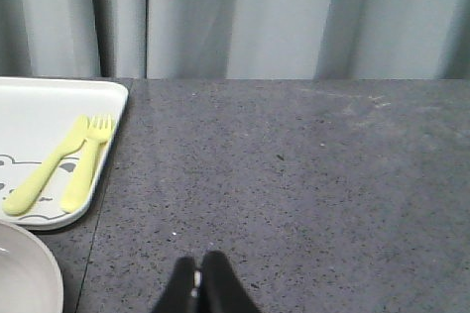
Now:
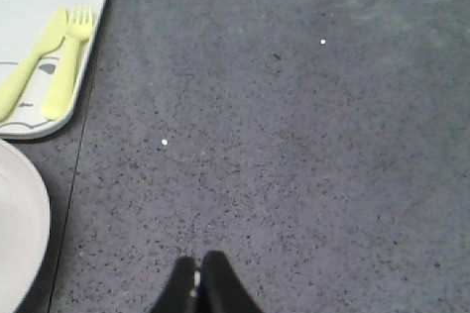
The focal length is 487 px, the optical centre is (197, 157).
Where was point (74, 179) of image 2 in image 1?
[87, 268]
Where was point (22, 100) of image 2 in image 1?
[42, 195]
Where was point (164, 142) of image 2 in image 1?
[174, 233]
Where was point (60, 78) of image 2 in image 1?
[79, 176]
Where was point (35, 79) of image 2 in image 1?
[55, 177]
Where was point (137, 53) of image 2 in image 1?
[150, 154]
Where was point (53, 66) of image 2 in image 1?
[73, 165]
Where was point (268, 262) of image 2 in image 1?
out of view
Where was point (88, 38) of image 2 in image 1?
[107, 140]
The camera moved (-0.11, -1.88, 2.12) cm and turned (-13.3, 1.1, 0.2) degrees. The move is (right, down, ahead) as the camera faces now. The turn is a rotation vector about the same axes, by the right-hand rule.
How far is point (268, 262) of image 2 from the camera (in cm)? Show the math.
Match in image 1: out of view, so can't triangulate
Depth ~ 30.7 cm
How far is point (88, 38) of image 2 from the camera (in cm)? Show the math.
Match in image 1: (107, 140)
Lens distortion: small
Without the rotation = (107, 140) rotated by (13.3, -1.1, -0.2) degrees = (94, 24)
Shift in y = 24 - 38 = -14 px
Pixels from centre = 24 - 157 = -133 px
Depth = (focal length * move down - pixels from centre * move ahead) / shift = (487 * (-1.88) - (-133) * 2.12) / (-14) = (-915.56 - (-281.96)) / (-14) = -633.6 / (-14) = 45.3 cm
